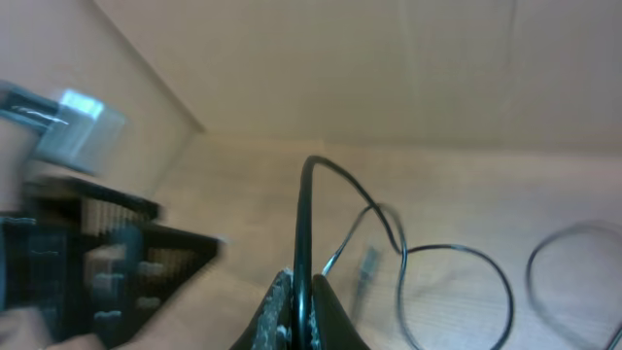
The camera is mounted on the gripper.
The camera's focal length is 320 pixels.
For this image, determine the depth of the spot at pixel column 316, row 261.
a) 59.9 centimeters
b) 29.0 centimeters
a) 59.9 centimeters
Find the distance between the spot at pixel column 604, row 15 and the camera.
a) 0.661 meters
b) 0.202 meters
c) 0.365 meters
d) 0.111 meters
c) 0.365 meters
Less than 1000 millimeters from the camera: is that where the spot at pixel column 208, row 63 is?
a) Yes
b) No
a) Yes
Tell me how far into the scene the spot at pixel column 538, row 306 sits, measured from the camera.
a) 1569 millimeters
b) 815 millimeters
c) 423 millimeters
c) 423 millimeters
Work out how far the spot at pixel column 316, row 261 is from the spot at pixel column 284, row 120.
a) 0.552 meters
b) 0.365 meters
b) 0.365 meters
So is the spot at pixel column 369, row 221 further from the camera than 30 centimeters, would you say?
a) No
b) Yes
b) Yes
